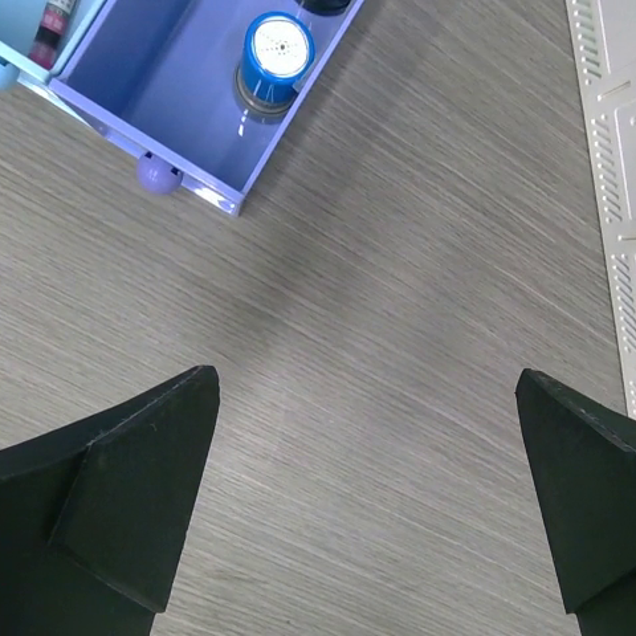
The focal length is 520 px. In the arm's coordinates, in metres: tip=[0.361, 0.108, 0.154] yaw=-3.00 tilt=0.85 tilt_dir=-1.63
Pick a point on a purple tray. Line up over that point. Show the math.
Purple tray: at (147, 78)
Where the gripper would land: (312, 339)
Error right in the picture ≈ -0.082 m
Error up in the picture ≈ 0.128 m
Picture right, in the arm's axes = (cos(yaw), sin(yaw)) = (cos(-3.00), sin(-3.00)) = (-0.990, -0.141)
Picture up, in the arm's axes = (-sin(yaw), cos(yaw)) = (0.141, -0.990)
Move = error right × picture right + error up × picture up = -0.082 × (-0.990, -0.141) + 0.128 × (0.141, -0.990) = (0.099, -0.115) m
Target = tip + move = (0.361, 0.108) + (0.099, -0.115) = (0.460, -0.007) m
Distance to move = √(0.099² + (-0.115)²) = 0.152 m
Already lined up (within 0.02 m)? 0.152 ≥ 0.02, so no
